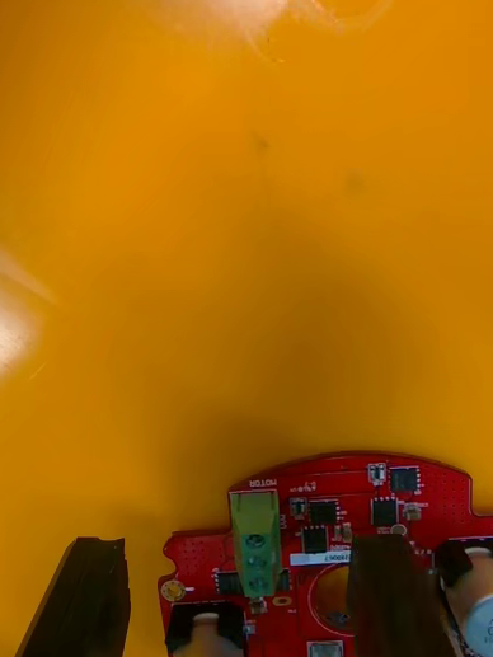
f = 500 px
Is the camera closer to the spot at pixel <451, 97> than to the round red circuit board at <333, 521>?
Yes.
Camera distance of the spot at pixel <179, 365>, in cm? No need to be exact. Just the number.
10
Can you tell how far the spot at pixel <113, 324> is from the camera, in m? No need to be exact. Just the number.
0.10
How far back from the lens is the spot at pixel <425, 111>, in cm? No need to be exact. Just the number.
8
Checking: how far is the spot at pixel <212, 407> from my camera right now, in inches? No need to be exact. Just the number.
4
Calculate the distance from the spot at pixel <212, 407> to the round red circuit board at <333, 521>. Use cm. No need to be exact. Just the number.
4
